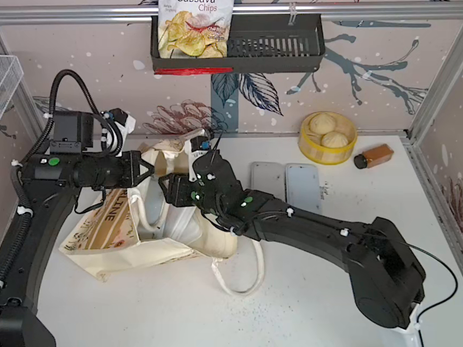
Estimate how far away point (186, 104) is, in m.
1.203
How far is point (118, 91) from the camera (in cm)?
114.5
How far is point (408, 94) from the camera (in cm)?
117.4
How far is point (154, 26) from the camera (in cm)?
90.4
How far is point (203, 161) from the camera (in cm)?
72.3
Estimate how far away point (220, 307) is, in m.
0.885
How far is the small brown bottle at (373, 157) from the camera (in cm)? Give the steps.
Endpoints: (353, 163), (393, 151)
True size ≈ 12.9 cm
Apparent size = sqrt((393 - 353)^2 + (163 - 151)^2) = 42 px
Focal length ≈ 390 px
Depth = focal length * true size / apparent size = 390 * 12.9 / 42 = 119.8 cm
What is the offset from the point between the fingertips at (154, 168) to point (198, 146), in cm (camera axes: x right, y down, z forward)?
9.0, -4.5, -0.4
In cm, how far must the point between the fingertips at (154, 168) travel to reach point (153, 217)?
14.1
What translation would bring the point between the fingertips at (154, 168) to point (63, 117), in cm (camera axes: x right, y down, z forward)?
-12.0, -8.2, -17.9
